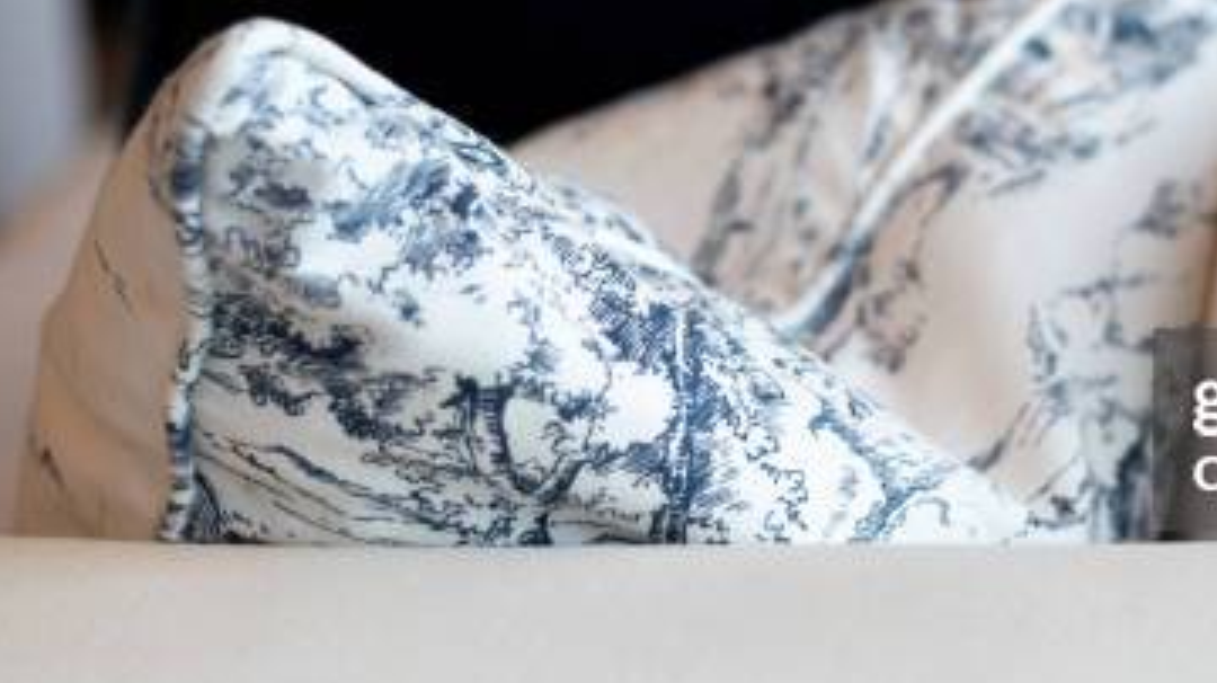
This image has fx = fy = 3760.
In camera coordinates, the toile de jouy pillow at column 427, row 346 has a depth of 1.38 meters.
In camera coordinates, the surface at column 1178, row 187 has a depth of 1.68 meters.
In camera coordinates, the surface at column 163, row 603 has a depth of 1.39 meters.
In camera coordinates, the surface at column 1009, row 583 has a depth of 1.40 meters.
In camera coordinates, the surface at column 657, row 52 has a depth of 1.81 meters.
